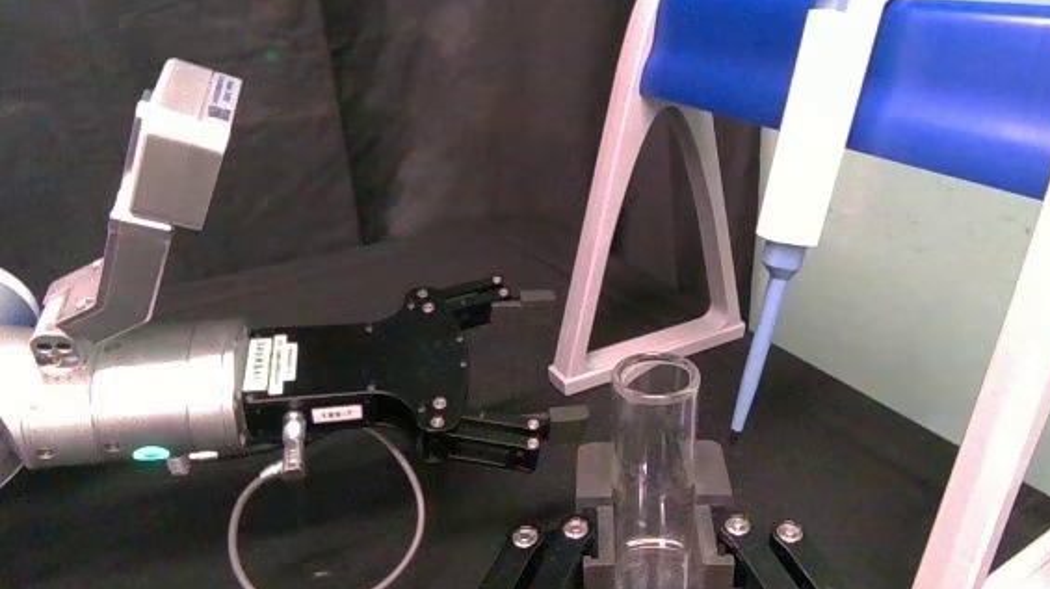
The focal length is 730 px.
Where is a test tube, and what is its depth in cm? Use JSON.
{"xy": [658, 569], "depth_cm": 14.2}
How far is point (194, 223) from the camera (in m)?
0.24
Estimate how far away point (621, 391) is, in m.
0.14
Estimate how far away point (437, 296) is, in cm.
37.3
